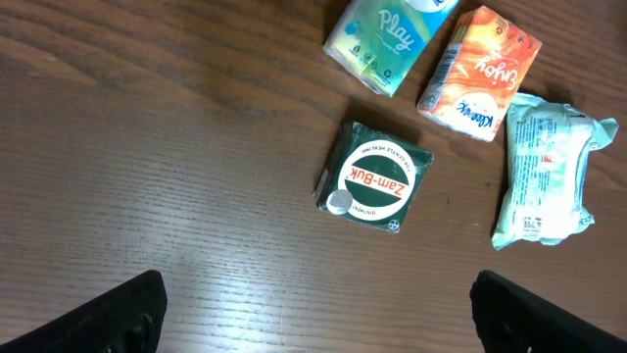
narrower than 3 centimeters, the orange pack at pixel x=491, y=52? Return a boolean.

False

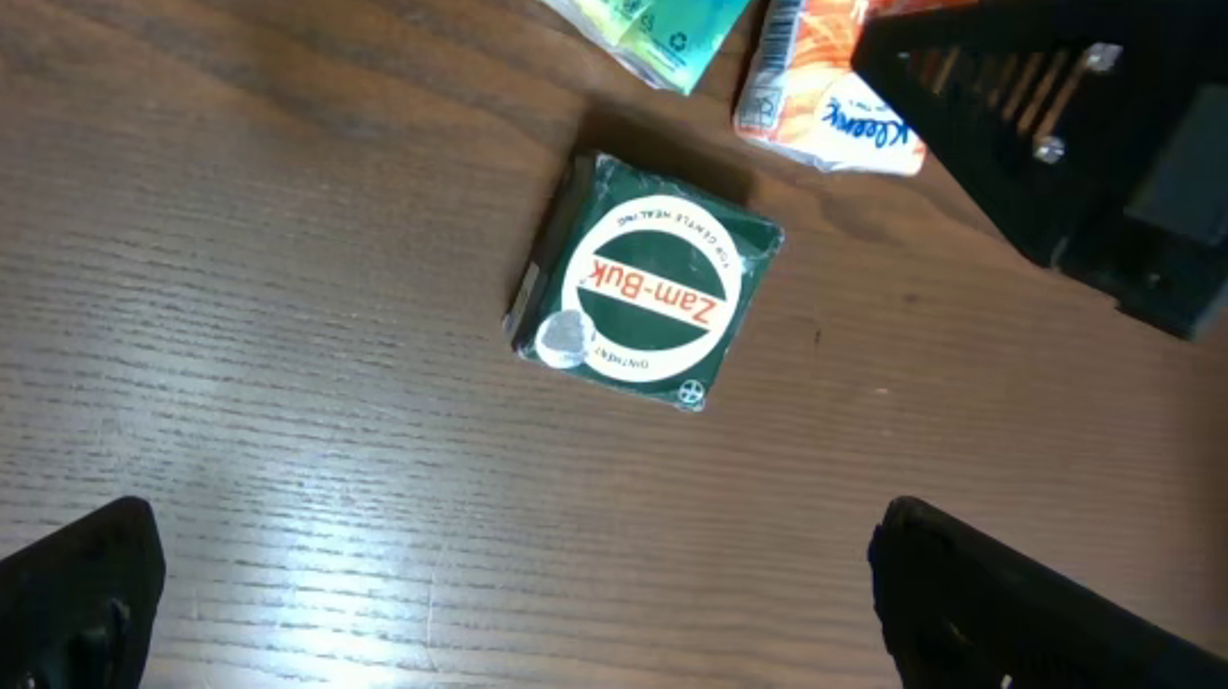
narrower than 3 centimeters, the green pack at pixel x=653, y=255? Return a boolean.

False

